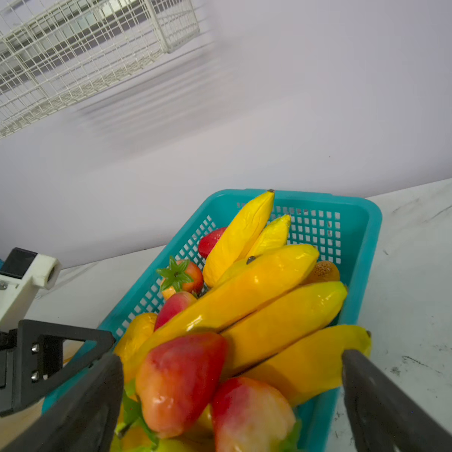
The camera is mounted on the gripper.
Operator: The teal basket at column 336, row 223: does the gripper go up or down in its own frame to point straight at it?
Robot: Shift down.
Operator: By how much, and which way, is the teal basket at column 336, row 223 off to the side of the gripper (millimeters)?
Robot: About 144 mm right, I think.
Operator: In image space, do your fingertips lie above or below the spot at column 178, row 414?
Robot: In the image, the fingertips are above the spot at column 178, row 414.
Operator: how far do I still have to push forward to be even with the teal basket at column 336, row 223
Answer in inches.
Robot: About 8.9 in.
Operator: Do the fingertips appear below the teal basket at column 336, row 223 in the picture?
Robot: Yes.
